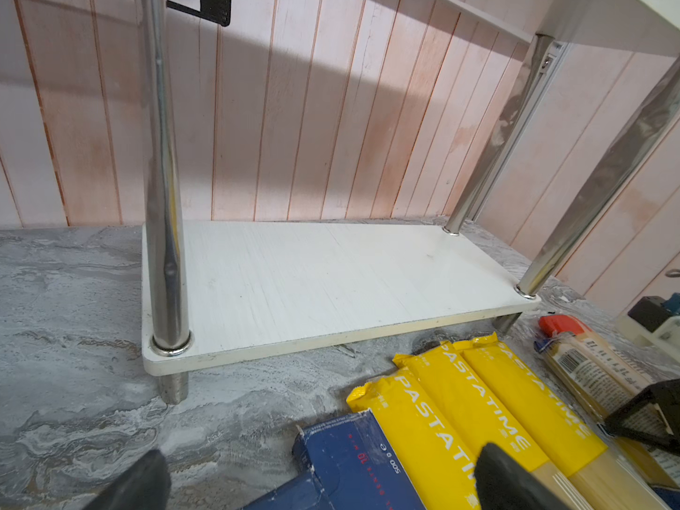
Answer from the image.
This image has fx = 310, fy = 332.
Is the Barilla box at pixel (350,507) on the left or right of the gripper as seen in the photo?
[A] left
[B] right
[B] right
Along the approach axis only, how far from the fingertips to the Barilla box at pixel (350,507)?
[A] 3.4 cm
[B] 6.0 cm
[B] 6.0 cm
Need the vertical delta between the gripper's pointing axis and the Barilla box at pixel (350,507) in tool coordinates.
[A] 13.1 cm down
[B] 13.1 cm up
[A] 13.1 cm down
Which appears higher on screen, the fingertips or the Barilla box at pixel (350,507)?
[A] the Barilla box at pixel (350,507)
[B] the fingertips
[B] the fingertips
